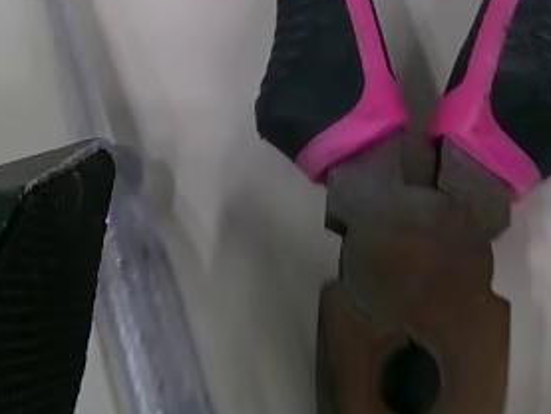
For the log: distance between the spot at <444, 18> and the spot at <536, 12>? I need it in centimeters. approx 2.3cm
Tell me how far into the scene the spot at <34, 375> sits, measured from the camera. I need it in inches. Approximately 3.0in.
